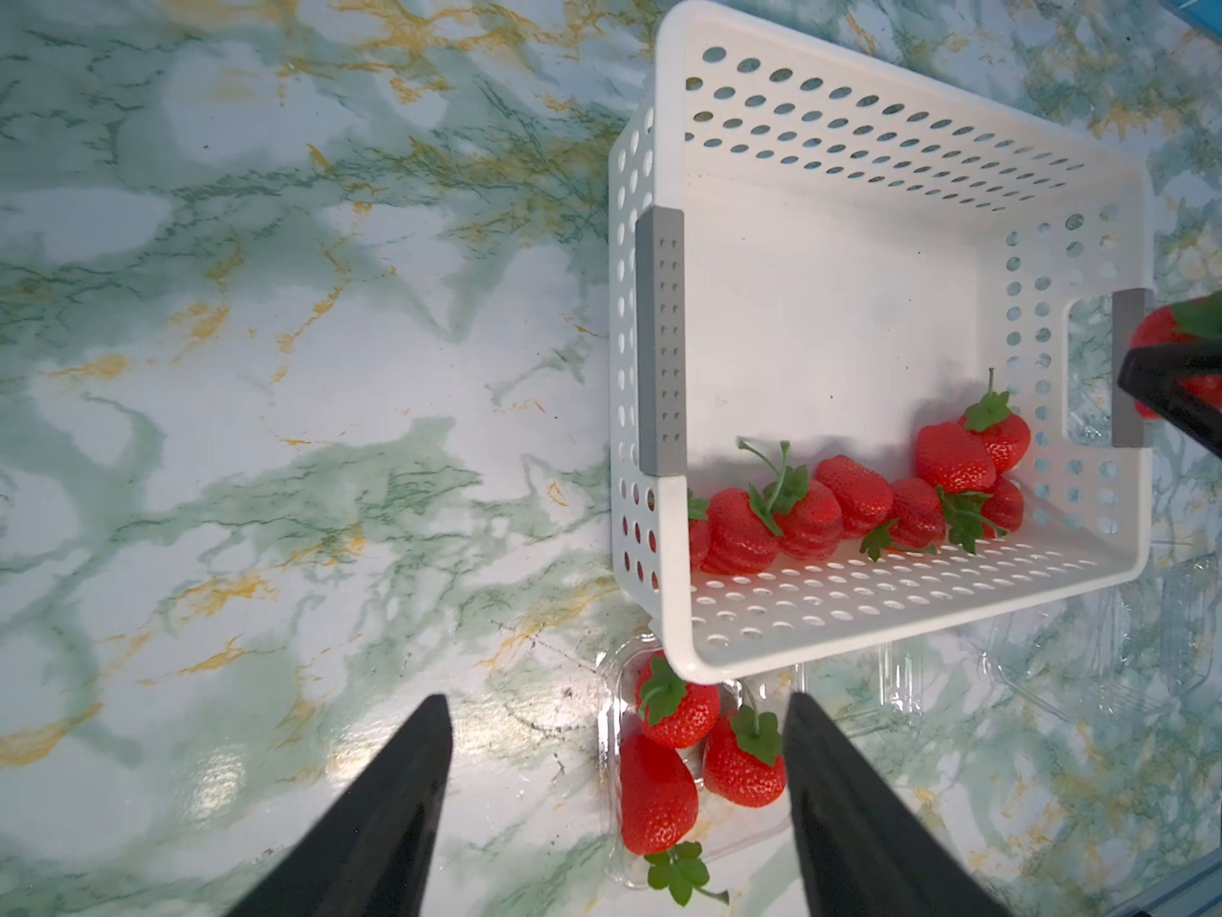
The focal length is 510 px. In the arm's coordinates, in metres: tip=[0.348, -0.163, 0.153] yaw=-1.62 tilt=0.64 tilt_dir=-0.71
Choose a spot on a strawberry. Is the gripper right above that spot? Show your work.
Strawberry: pixel (677, 704)
Going straight down, the gripper lands at: (473, 564)
Offset right in the image: about 0.083 m
Offset up in the image: about -0.059 m
Image right, in the arm's axes = (cos(yaw), sin(yaw)) = (cos(-1.62), sin(-1.62)) = (-0.049, -0.999)
Image up, in the arm's axes = (-sin(yaw), cos(yaw)) = (0.999, -0.049)
Move = offset right * image right + offset up * image up = 0.083 * (-0.049, -0.999) + (-0.059) * (0.999, -0.049) = (-0.063, -0.080) m
Target = tip + move = (0.348, -0.163) + (-0.063, -0.080) = (0.285, -0.243) m
Length of the move = sqrt((-0.063)^2 + (-0.080)^2) = 0.102 m
Lined up (within 0.02 m)? 0.102 >= 0.02, so no
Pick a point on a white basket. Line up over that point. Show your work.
White basket: pixel (855, 246)
Going straight down, the gripper lands at: (473, 564)
Offset right in the image: about 0.218 m
Offset up in the image: about 0.157 m
Image right, in the arm's axes = (cos(yaw), sin(yaw)) = (cos(-1.62), sin(-1.62)) = (-0.049, -0.999)
Image up, in the arm's axes = (-sin(yaw), cos(yaw)) = (0.999, -0.049)
Move = offset right * image right + offset up * image up = 0.218 * (-0.049, -0.999) + 0.157 * (0.999, -0.049) = (0.146, -0.225) m
Target = tip + move = (0.348, -0.163) + (0.146, -0.225) = (0.494, -0.388) m
Length of the move = sqrt(0.146^2 + (-0.225)^2) = 0.268 m
Already lined up (within 0.02 m)? 0.268 >= 0.02, so no
